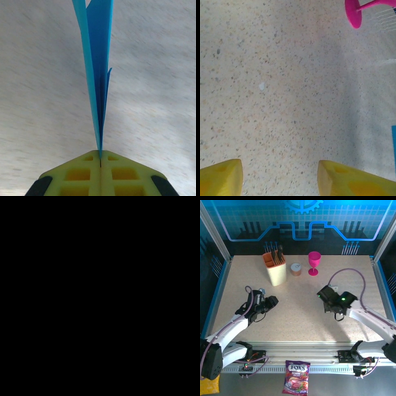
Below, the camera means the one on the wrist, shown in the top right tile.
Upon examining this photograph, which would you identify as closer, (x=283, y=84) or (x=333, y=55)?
(x=283, y=84)

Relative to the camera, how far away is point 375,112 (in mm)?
487

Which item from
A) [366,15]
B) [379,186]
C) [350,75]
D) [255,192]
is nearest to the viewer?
[379,186]

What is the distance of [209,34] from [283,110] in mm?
125

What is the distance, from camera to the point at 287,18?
0.857 feet

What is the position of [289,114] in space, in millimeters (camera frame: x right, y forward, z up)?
(-12, 257, -22)

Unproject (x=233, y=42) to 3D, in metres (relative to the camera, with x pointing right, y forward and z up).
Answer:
(-0.068, 0.197, 0.059)

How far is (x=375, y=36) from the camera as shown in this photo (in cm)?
50.9

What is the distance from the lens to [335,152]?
13.45 inches

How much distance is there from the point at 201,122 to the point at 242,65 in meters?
0.075

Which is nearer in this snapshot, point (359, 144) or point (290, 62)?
point (290, 62)

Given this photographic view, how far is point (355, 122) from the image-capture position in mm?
405

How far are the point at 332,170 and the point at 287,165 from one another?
0.602ft

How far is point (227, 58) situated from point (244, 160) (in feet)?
0.363

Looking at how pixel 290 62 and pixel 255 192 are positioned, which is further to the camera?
pixel 290 62

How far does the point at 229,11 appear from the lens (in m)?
0.194

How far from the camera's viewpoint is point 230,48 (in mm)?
194

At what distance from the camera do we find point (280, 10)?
9.91 inches

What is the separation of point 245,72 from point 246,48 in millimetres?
28

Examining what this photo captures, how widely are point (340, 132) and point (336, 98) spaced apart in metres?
0.062

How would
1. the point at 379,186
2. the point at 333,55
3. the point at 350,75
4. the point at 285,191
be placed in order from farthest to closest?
1. the point at 350,75
2. the point at 333,55
3. the point at 285,191
4. the point at 379,186

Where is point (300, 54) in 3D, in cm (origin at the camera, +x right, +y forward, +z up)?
(0.3, 27.9, 6.3)

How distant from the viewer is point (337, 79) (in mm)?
355
